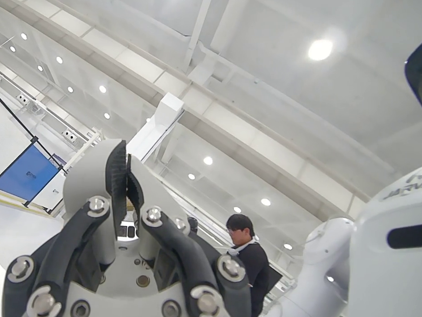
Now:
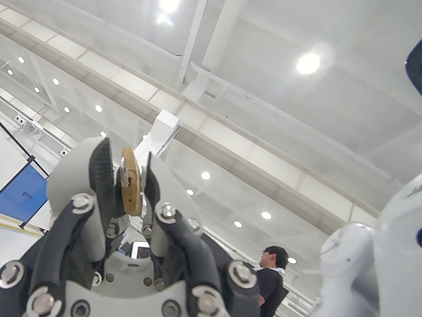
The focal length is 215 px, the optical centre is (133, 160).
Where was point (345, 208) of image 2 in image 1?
[345, 199]
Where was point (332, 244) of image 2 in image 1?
[316, 234]
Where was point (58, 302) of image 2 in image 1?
on the gripper
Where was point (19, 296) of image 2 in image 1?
on the gripper
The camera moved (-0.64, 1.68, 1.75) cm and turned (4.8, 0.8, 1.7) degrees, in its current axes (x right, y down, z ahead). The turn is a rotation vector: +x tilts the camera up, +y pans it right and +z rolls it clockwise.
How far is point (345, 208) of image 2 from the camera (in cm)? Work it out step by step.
Same point in image 1: (345, 199)
Lens distortion: too large to triangulate
Depth by eye ≈ 388.4 cm
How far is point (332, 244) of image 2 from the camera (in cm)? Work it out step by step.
Same point in image 1: (316, 234)
Lens distortion: too large to triangulate
Depth by eye ≈ 44.3 cm
